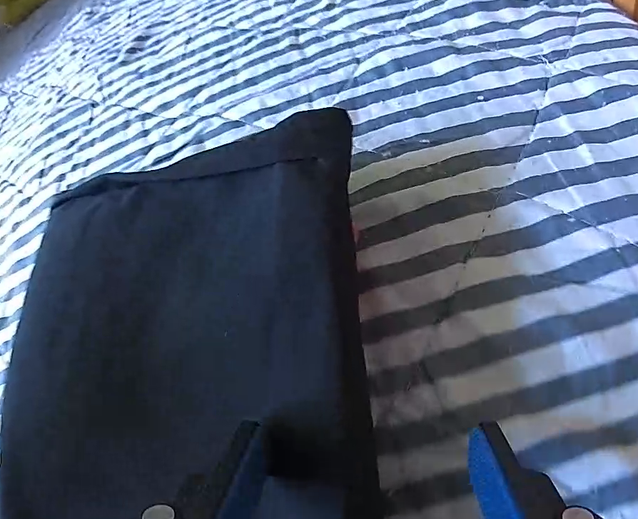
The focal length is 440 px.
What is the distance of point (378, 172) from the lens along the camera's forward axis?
20.2cm

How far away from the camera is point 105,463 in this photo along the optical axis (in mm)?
141

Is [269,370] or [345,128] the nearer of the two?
[269,370]

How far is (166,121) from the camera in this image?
284 mm

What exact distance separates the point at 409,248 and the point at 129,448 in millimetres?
135

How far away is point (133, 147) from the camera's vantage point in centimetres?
28.3

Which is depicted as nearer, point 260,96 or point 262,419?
point 262,419

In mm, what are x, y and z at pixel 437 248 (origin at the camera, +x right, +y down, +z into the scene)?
(48, -5, 174)

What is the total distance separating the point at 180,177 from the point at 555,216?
16.0 centimetres

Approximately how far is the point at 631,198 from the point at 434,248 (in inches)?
3.65

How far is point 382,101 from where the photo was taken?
8.90 inches

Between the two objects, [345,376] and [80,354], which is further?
[80,354]

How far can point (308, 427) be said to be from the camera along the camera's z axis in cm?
11.8

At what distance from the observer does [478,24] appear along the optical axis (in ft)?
0.78

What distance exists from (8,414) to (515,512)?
224 mm

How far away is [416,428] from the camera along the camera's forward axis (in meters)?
0.14

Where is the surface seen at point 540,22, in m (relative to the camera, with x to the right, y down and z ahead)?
(0.134, -0.157, 0.227)

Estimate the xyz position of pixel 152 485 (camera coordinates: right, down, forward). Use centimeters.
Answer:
(-6.1, 7.6, 13.2)

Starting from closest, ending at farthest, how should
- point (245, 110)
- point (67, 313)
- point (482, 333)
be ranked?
1. point (482, 333)
2. point (67, 313)
3. point (245, 110)

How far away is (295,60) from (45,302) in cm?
20.8

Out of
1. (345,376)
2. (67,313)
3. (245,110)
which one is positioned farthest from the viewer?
(245,110)

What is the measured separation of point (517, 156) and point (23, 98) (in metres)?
0.59

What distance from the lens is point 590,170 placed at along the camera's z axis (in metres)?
0.17
